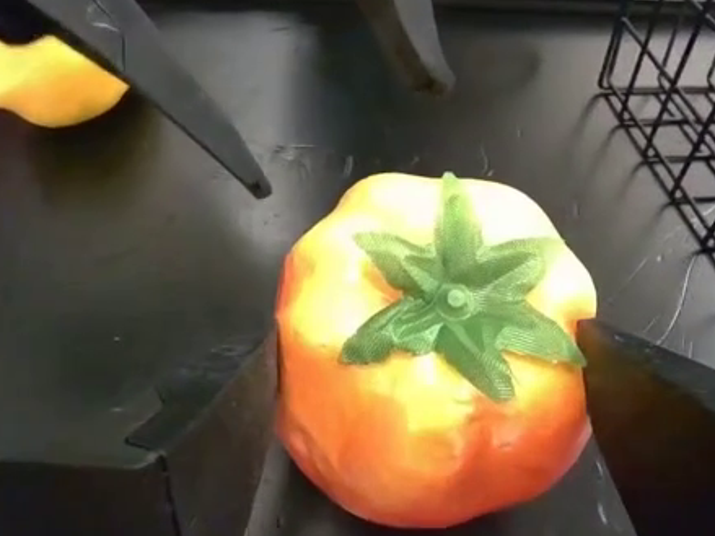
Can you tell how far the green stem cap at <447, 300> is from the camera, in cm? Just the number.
10
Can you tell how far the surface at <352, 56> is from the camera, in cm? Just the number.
26
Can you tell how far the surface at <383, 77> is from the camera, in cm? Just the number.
25
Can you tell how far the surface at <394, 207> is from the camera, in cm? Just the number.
12
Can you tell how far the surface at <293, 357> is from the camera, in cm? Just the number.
11
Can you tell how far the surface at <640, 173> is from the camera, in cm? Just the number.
22
